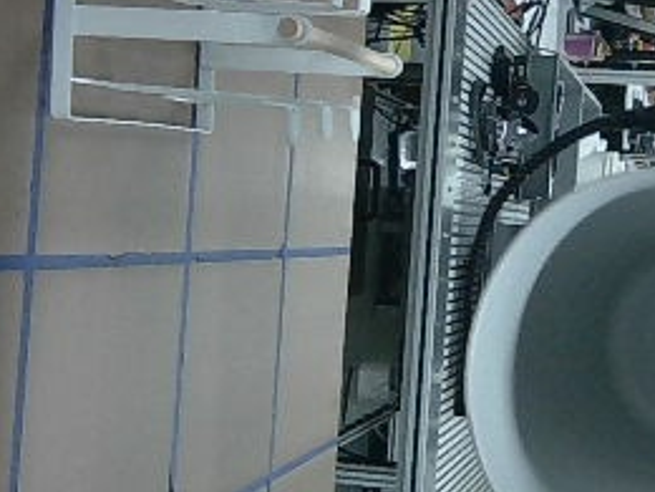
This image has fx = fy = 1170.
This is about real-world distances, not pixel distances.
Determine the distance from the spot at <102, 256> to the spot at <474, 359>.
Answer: Roughly 615 millimetres
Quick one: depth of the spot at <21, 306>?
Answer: Roughly 817 millimetres
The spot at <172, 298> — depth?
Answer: Roughly 1039 millimetres
